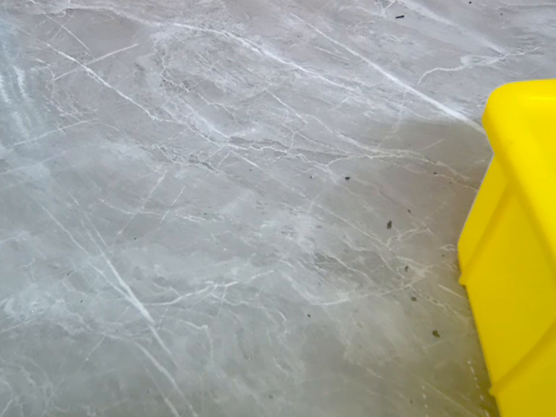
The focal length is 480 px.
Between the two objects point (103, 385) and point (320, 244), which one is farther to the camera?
point (320, 244)

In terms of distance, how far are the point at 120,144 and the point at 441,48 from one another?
0.723ft

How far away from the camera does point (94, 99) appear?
0.987 feet

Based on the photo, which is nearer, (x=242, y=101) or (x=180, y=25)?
(x=242, y=101)

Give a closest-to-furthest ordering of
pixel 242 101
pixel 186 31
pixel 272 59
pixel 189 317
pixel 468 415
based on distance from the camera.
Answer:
1. pixel 468 415
2. pixel 189 317
3. pixel 242 101
4. pixel 272 59
5. pixel 186 31

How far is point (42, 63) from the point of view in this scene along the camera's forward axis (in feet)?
1.071

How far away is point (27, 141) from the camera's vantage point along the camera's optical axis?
0.273m

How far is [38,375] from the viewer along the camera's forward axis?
0.185 m

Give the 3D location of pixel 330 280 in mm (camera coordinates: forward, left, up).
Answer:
(216, -21, -29)

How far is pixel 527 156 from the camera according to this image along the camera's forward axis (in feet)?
0.526

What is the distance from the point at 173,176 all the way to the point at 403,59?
0.567ft

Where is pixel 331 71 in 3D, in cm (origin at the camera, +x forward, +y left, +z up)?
(31.8, -3.2, 8.4)

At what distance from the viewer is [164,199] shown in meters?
0.245

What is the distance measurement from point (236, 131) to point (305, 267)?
0.318 feet

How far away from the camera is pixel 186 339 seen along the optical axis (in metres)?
0.197

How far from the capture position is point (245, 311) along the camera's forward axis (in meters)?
0.205

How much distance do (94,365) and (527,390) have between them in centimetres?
15.2

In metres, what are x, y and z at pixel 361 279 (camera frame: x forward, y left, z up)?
(0.216, -0.034, -0.028)

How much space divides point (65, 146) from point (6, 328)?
0.366 feet

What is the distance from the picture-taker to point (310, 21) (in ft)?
1.177

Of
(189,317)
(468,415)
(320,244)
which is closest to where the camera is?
(468,415)

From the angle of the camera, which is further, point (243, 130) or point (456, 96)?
point (456, 96)

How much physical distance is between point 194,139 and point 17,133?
0.367 feet
